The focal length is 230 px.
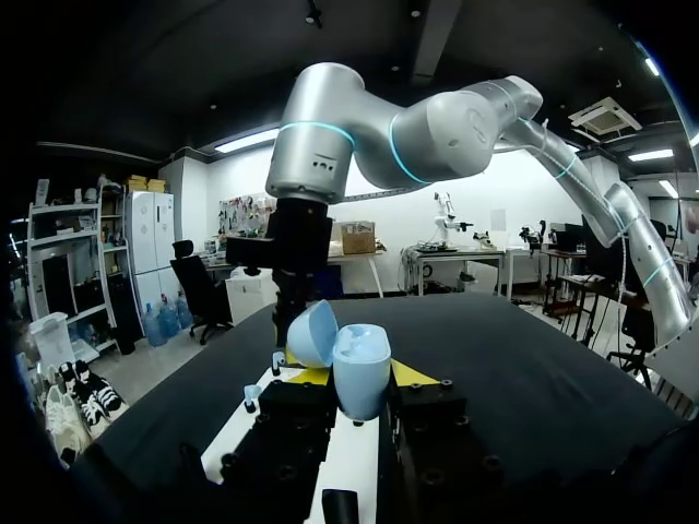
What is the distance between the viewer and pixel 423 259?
216.0 centimetres

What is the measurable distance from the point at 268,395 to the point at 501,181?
147.40 inches

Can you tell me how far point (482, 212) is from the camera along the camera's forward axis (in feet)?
9.534

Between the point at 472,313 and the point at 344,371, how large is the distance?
1.536 feet

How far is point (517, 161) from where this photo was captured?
276.0 cm

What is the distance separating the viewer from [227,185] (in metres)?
3.089

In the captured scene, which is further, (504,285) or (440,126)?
(504,285)

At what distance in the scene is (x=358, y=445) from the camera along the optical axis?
164 millimetres

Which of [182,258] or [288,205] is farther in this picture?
[182,258]

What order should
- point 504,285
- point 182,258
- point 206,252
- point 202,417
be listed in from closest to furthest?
point 202,417
point 182,258
point 504,285
point 206,252

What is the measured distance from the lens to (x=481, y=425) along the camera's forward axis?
17.4 centimetres

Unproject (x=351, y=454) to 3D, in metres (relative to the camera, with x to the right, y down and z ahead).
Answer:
(-0.012, 0.154, 0.153)

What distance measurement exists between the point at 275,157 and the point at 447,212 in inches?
105.16

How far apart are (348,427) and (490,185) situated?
356.2 centimetres

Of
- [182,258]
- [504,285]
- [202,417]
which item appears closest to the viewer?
[202,417]

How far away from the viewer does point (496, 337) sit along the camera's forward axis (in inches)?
13.99

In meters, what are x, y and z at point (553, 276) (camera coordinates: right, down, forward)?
(2.628, 0.025, 2.447)

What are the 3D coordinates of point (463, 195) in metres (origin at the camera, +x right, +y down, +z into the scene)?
(1.376, -1.111, 2.902)

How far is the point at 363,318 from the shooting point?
514mm

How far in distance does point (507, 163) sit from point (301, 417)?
3.938 m

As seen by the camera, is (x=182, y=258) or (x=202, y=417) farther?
(x=182, y=258)

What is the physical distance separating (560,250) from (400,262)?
2119 millimetres

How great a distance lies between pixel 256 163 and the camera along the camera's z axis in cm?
302.1
